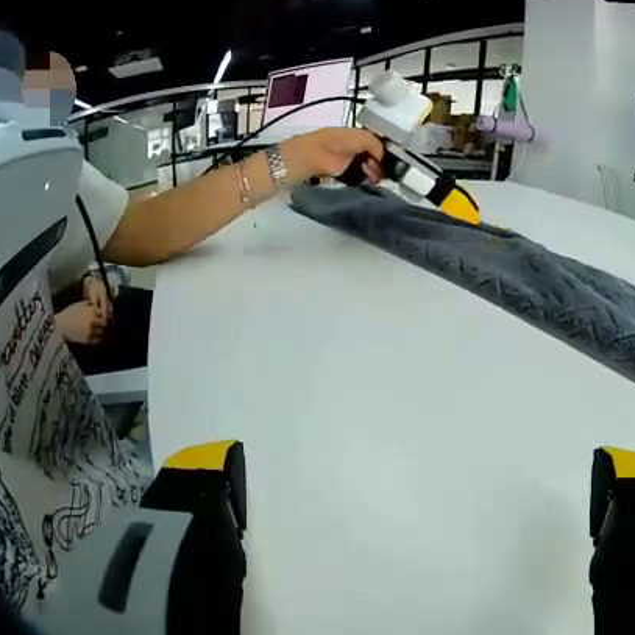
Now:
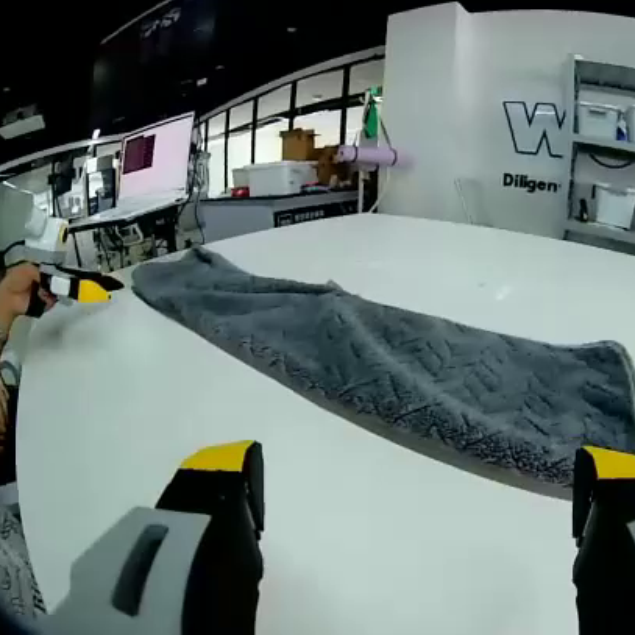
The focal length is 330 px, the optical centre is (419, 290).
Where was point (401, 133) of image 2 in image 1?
[539, 112]
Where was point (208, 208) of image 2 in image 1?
hidden
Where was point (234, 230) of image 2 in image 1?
hidden
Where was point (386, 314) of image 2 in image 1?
[571, 264]
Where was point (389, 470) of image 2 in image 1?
[605, 385]
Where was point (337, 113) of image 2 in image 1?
[472, 83]
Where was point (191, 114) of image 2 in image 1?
[348, 59]
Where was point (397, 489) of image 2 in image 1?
[614, 401]
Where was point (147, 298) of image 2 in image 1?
[313, 214]
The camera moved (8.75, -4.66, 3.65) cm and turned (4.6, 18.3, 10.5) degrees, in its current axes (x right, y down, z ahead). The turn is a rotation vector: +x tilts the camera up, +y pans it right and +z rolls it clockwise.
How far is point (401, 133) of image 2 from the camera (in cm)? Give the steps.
Same point in image 1: (539, 112)
Lens distortion: too large to triangulate
Depth ≈ 268.5 cm
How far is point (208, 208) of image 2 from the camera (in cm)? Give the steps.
Same point in image 1: hidden, so can't triangulate
Depth ≈ 245.1 cm
